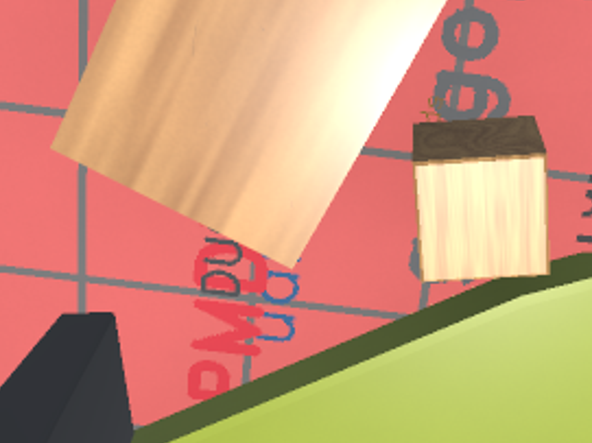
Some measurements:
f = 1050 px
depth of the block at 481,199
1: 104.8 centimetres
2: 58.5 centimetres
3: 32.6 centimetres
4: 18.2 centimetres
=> 4: 18.2 centimetres
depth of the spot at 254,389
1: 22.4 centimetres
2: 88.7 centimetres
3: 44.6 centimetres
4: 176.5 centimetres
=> 1: 22.4 centimetres
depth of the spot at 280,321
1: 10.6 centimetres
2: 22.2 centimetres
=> 2: 22.2 centimetres
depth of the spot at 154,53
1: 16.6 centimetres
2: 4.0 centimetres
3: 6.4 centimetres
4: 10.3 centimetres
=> 1: 16.6 centimetres
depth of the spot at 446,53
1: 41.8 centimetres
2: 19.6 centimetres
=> 2: 19.6 centimetres
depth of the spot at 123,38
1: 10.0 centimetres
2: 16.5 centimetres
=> 2: 16.5 centimetres
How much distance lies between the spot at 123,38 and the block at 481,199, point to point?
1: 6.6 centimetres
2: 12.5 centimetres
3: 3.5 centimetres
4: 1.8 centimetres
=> 1: 6.6 centimetres
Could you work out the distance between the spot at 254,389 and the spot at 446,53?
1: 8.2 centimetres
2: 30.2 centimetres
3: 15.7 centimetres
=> 1: 8.2 centimetres
